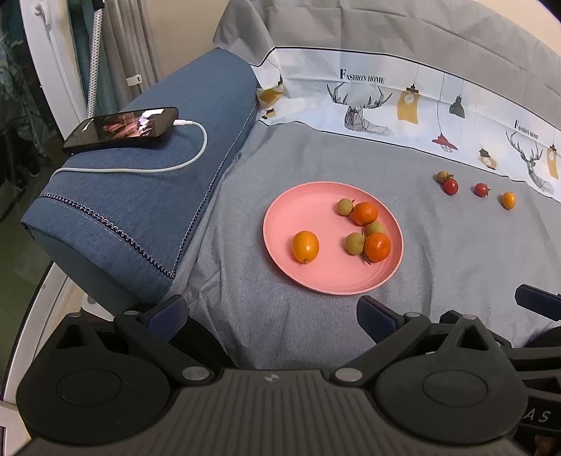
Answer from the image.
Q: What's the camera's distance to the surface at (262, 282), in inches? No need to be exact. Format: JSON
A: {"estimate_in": 13}
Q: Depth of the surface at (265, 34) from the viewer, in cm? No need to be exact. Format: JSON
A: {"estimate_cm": 50}
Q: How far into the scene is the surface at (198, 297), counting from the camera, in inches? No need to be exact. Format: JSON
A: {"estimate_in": 12}
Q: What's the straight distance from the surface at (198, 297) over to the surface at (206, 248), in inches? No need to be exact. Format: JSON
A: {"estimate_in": 3}
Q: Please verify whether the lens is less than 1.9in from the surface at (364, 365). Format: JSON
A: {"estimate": false}
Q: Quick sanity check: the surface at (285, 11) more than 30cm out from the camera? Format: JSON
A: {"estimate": true}
